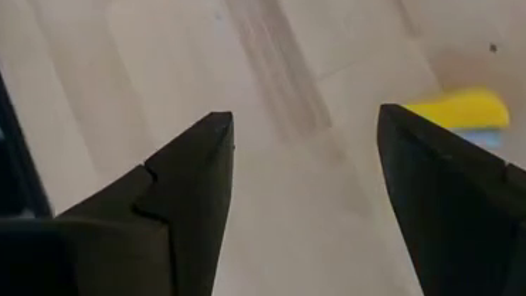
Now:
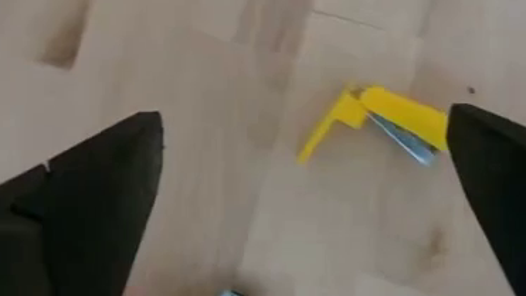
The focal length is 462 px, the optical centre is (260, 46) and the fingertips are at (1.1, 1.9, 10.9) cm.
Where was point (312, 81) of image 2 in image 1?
[358, 135]
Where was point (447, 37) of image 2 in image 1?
[436, 20]
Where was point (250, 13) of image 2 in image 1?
[275, 115]
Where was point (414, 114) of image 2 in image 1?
[458, 107]
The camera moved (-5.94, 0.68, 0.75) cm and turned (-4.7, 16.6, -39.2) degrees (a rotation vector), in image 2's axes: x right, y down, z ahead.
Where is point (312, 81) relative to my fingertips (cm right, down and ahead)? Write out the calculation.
Same point in image 1: (358, 135)
Lens distortion: small
Corrected for the turn = (358, 135) rotated by (4.7, -16.6, 39.2) degrees = (168, 96)
Disparity in x = 168 − 312 = -144 px
Pixels from centre = 168 − 260 = -92 px
Depth = (focal length × move right − pixels from centre × move ahead) ÷ disparity = (462 × (-5.94) − (-92) × 0.75) ÷ (-144) = (-2744.28 − (-69)) ÷ (-144) = -2675.28 ÷ (-144) = 18.6 cm
Right of the camera = (x − centre x) × depth ÷ focal length = (312 − 260) × 18.6 ÷ 462 = 2.1 cm
Down from the camera = (y − centre y) × depth ÷ focal length = (81 − 46) × 18.6 ÷ 462 = 1.4 cm
From the fingertips = (right, down, depth) − fingertips = (2.1, 1.4, 18.6) − (1.1, 1.9, 10.9) = (1.0, -0.5, 7.7) cm
Between the fingers? no
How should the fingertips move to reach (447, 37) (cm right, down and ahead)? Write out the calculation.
Same point in image 1: (436, 20)
Lens distortion: small
Corrected for the turn = (436, 20) rotated by (4.7, -16.6, 39.2) degrees = (294, 55)
Disparity in x = 294 − 447 = -153 px
Pixels from centre = 294 − 260 = 34 px
Depth = (focal length × move right − pixels from centre × move ahead) ÷ disparity = (462 × (-5.94) − 34 × 0.75) ÷ (-153) = (-2744.28 − 25.5) ÷ (-153) = -2769.78 ÷ (-153) = 18.1 cm
Right of the camera = (x − centre x) × depth ÷ focal length = (447 − 260) × 18.1 ÷ 462 = 7.3 cm
Down from the camera = (y − centre y) × depth ÷ focal length = (37 − 46) × 18.1 ÷ 462 = -0.4 cm
From the fingertips = (right, down, depth) − fingertips = (7.3, -0.4, 18.1) − (1.1, 1.9, 10.9) = (6.2, -2.3, 7.2) cm
Between the fingers? no
